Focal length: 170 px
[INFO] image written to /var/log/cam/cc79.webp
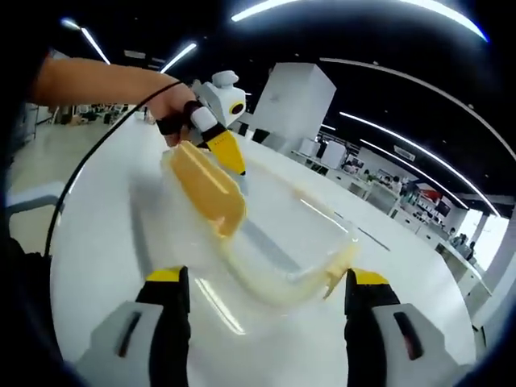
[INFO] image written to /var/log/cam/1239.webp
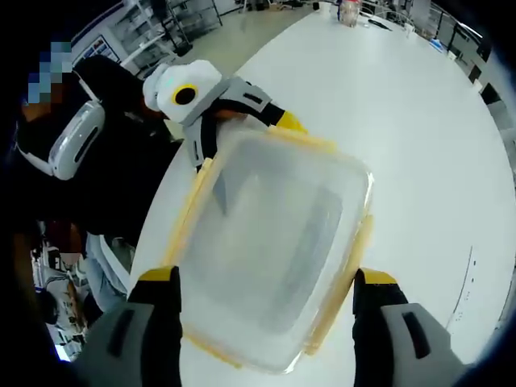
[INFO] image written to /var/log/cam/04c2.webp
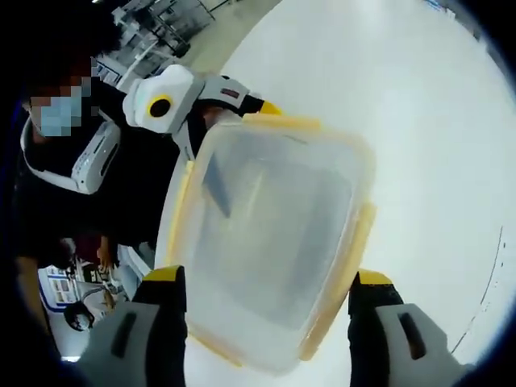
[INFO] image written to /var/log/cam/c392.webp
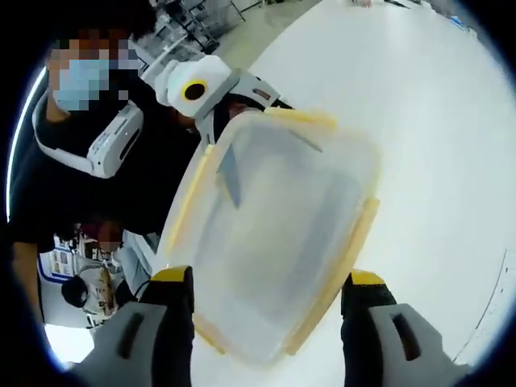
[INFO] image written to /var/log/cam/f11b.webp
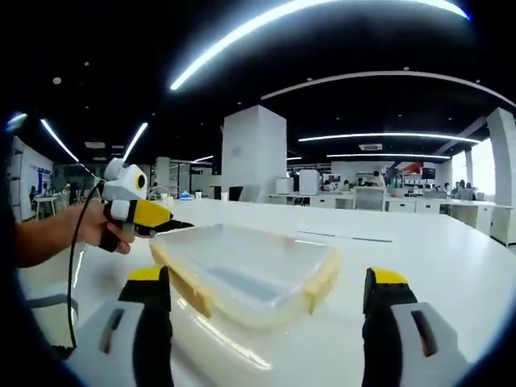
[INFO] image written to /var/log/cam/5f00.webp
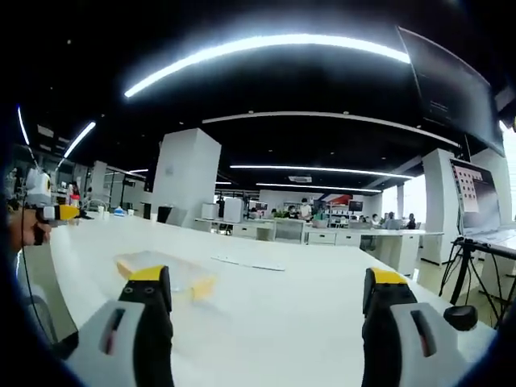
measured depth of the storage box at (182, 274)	0.25 m
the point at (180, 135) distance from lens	3.18 m
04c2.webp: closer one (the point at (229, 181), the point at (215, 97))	the point at (215, 97)
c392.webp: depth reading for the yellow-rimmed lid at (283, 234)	0.19 m
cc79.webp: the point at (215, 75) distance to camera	0.21 m
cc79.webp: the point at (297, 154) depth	2.75 m
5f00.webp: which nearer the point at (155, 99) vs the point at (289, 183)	the point at (155, 99)
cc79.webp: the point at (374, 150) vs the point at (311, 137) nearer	the point at (311, 137)
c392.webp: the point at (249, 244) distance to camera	0.20 m
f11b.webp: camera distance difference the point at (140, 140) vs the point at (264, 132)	1.14 m
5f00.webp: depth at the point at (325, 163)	4.63 m
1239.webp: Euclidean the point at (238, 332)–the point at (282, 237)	0.14 m
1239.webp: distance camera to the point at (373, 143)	0.21 m
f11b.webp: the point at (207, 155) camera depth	4.83 m
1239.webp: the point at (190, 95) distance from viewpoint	0.14 m
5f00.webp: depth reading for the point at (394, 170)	4.22 m
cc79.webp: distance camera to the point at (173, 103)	0.19 m
